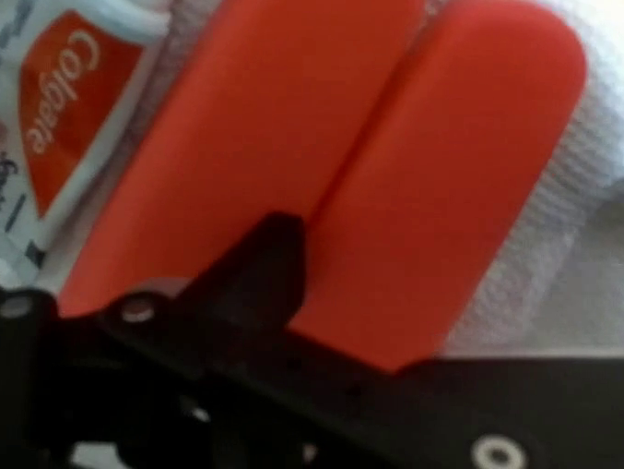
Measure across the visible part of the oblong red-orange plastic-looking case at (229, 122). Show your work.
Real size ≈ 3.8 cm
Edge pixels: (171, 90), (331, 180)
Size in pixels = √((331 - 171)² + (180 - 90)²) = 184 px
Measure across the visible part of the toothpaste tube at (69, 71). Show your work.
Real size ≈ 3.2 cm
Edge pixels: (1, 28), (133, 111)
Size in pixels = √((133 - 1)² + (111 - 28)²) = 156 px
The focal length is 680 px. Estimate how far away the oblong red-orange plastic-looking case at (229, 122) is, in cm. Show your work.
Distance = focal length × real size / size in pixels = 680 × 3.8 / 184 = 14.0 cm
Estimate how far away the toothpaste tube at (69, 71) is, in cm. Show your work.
Distance = focal length × real size / size in pixels = 680 × 3.2 / 156 = 13.9 cm
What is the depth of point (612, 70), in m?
0.157
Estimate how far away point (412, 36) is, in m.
0.140
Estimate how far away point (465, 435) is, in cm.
7.1
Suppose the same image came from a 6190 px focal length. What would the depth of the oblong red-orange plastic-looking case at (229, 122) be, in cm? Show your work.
Distance = focal length × real size / size in pixels = 6190 × 3.8 / 184 = 127.8 cm
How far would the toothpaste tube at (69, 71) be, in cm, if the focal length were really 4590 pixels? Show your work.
Distance = focal length × real size / size in pixels = 4590 × 3.2 / 156 = 94.2 cm
